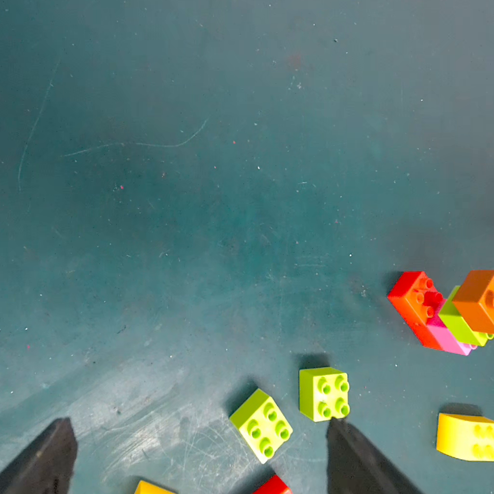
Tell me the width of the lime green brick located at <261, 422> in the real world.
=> approx. 1.2 in
